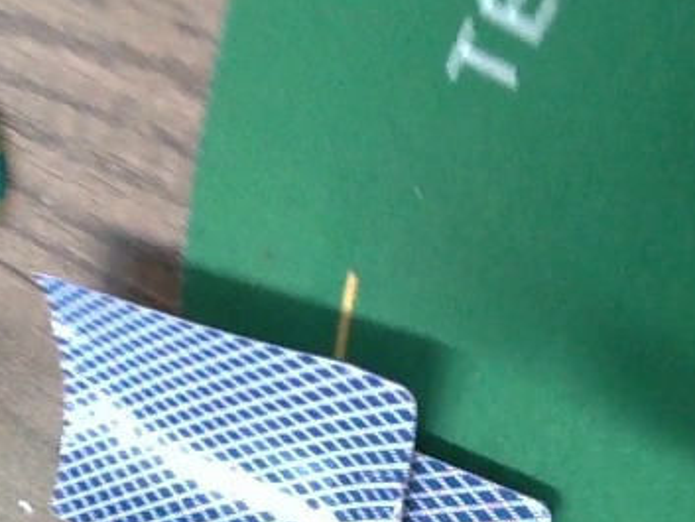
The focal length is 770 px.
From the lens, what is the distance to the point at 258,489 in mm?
143

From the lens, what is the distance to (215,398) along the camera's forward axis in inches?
5.58

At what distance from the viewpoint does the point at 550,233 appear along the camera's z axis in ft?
0.376

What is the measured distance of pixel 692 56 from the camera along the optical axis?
4.00 inches

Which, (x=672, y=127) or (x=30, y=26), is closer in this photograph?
(x=672, y=127)

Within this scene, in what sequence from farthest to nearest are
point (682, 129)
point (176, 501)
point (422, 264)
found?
point (176, 501) → point (422, 264) → point (682, 129)

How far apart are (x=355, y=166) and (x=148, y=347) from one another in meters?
0.054

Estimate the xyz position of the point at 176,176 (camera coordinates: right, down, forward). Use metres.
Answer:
(-0.033, -0.016, 0.150)

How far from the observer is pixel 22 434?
19.1 centimetres

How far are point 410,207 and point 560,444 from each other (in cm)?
4.4

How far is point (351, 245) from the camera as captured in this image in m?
0.131

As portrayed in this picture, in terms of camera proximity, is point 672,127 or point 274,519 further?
point 274,519

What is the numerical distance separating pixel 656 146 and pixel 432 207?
34 millimetres

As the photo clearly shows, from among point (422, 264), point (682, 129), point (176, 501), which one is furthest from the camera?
point (176, 501)

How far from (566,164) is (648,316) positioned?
0.081 ft

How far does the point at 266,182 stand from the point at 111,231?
0.044m

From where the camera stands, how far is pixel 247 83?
0.135 metres

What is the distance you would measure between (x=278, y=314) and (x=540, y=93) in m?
0.060

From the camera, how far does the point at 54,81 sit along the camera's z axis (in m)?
0.161

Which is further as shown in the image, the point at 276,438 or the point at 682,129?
the point at 276,438

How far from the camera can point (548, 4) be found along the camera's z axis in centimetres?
10.9

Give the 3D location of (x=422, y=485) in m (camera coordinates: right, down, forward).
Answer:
(0.013, 0.038, 0.128)

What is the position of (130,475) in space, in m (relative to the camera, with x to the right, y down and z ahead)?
(-0.046, 0.045, 0.157)
